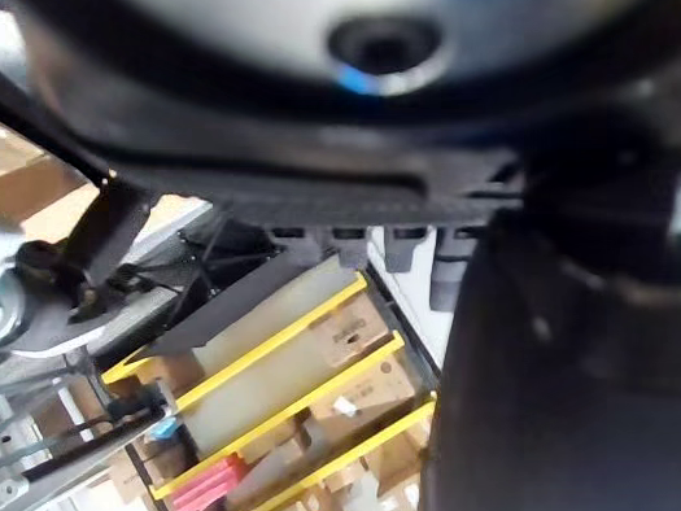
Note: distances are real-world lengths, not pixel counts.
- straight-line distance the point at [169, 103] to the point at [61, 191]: 456 mm
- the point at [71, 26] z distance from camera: 48 mm
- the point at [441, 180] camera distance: 56 mm
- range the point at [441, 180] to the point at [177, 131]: 36 mm
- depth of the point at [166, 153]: 56 mm
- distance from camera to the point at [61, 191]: 425 mm
